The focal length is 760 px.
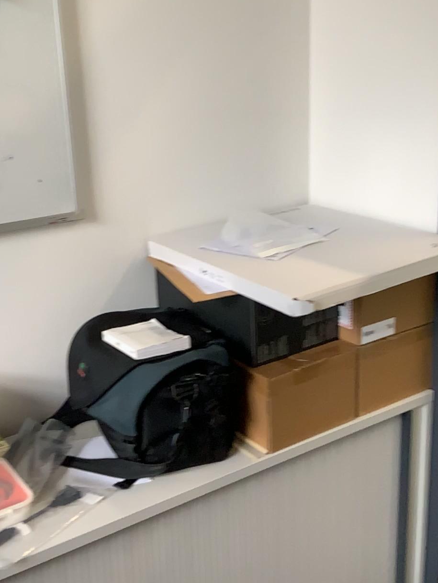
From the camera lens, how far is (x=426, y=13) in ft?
5.39

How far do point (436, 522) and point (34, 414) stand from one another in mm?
1038

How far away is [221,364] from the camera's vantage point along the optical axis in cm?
151

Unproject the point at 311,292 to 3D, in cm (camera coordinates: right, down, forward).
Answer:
(17, 0, 144)

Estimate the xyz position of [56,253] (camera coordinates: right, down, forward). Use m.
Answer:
(-0.36, -0.09, 1.69)

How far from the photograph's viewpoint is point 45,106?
1.57 metres

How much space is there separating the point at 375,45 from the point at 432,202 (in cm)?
40

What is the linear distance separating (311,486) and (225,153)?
0.82 m

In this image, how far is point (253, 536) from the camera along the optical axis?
166cm

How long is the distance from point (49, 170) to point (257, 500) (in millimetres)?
828

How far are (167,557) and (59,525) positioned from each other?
266 millimetres

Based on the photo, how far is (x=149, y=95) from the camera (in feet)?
5.68

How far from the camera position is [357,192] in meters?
1.93

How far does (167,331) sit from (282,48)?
0.83 metres

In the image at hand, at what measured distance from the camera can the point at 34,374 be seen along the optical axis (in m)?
1.73

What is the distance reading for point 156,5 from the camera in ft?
5.53

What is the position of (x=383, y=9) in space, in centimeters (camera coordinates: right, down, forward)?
(38, -65, 174)

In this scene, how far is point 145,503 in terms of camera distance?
146 cm
